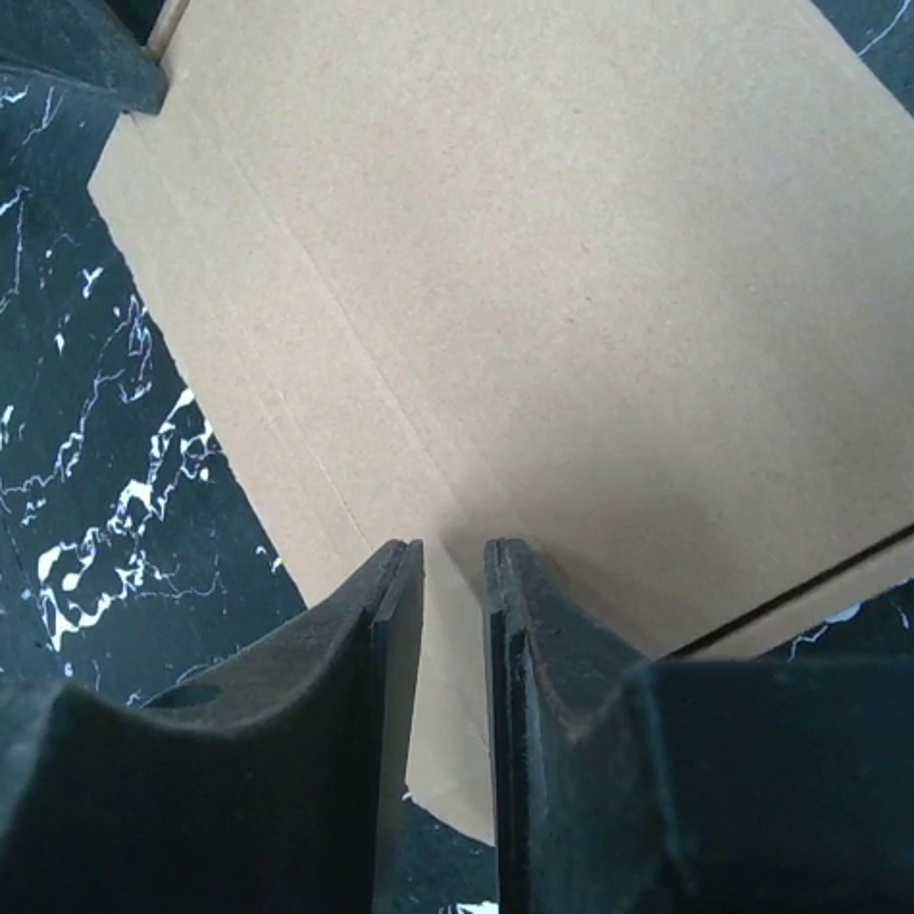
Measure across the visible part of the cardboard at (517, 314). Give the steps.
Real span ≈ 16.0 cm
Edges: (240, 478), (888, 96)
Span in the image = √((888 - 240)² + (478 - 96)²) = 752 px
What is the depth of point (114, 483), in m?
0.288
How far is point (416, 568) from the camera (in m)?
0.150
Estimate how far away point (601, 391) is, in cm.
14.1
